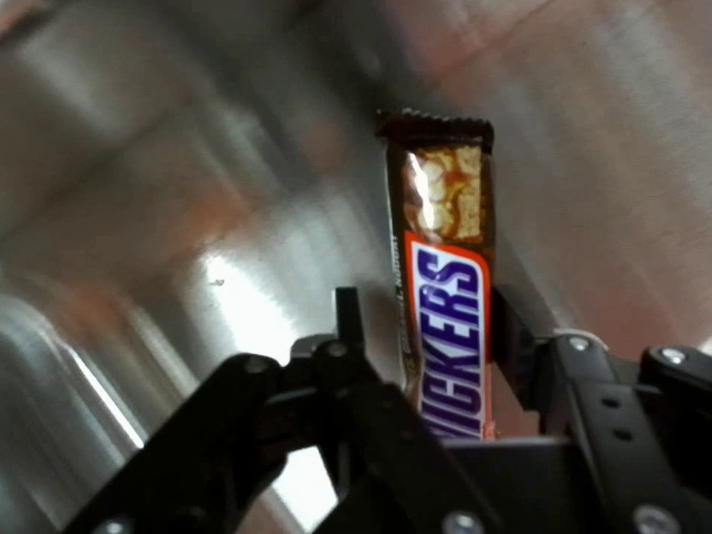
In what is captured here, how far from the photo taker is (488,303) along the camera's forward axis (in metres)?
0.160

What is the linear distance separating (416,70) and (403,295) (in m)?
0.071

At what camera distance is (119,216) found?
0.597 ft

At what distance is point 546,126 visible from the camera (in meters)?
0.172

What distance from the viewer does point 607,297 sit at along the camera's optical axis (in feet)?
0.600

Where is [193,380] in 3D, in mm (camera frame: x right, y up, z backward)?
(-58, -41, -191)

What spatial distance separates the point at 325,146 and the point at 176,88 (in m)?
0.053

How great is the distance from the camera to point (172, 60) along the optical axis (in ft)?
0.568

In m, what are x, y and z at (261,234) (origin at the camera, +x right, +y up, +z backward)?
(-0.033, 0.011, -0.184)

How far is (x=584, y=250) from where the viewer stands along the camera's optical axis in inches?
7.08

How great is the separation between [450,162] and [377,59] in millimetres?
44

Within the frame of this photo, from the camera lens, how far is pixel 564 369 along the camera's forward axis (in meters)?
0.112

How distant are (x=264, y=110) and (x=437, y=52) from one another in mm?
58

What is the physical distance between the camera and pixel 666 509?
73 mm

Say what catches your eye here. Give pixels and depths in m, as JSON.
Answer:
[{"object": "brown packet", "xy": [444, 285], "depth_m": 0.159}]
